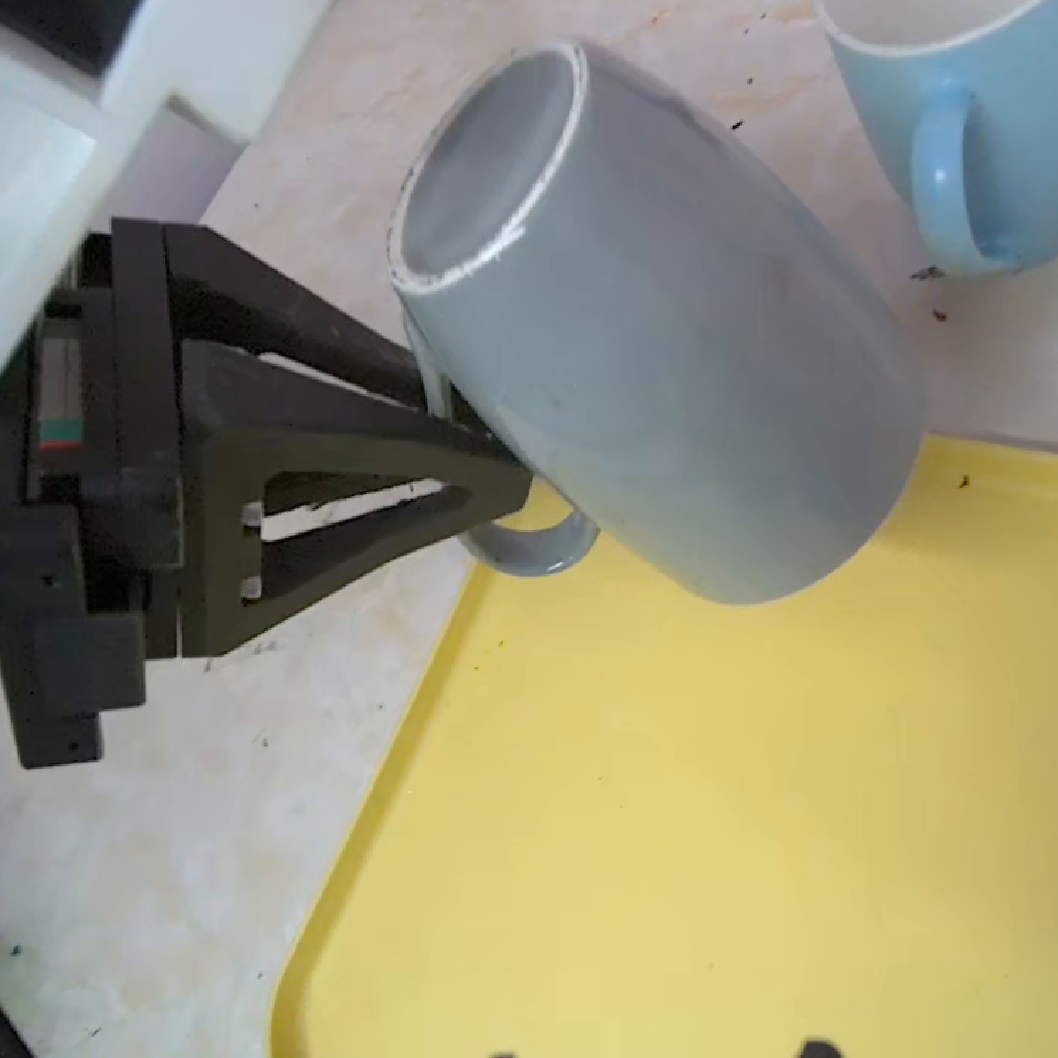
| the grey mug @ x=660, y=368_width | 88 mm |
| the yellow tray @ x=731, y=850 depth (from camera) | 299 mm |
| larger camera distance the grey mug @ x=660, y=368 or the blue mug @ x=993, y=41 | the blue mug |
